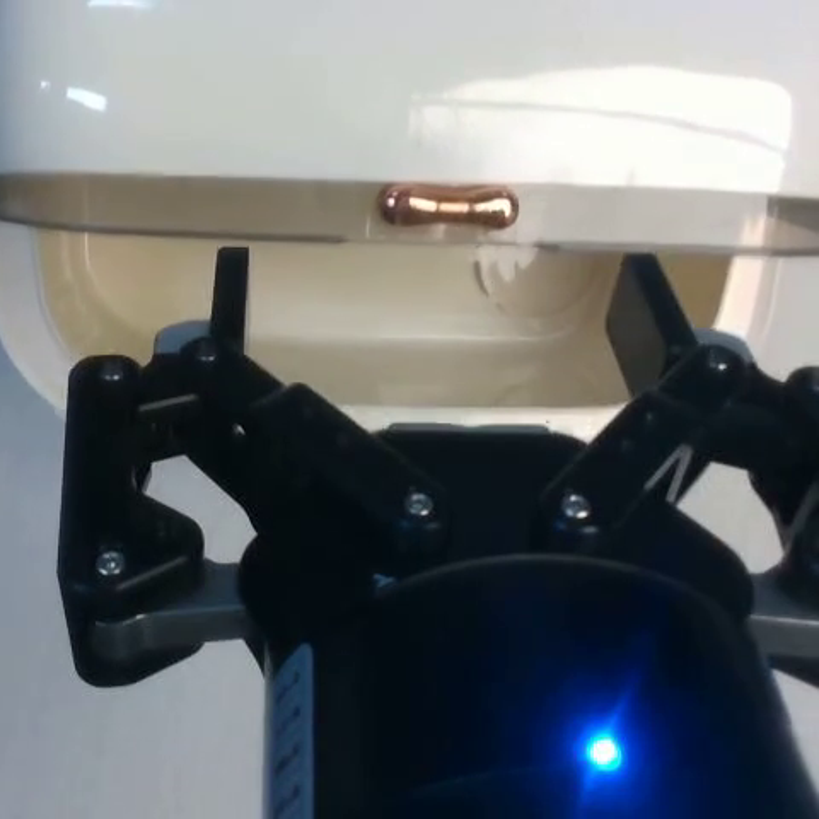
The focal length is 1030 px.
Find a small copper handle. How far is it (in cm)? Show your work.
Location: (447, 205)
Edge pixels: (379, 208), (517, 208)
Size in the image = 517 - 379 = 138 px
Physical size ≈ 4.4 cm
Depth = focal length * physical size / size in the image = 1030 * 4.4 / 138 = 32.8 cm
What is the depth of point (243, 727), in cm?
67.4
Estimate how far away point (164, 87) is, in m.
0.317
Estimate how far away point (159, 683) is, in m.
0.665
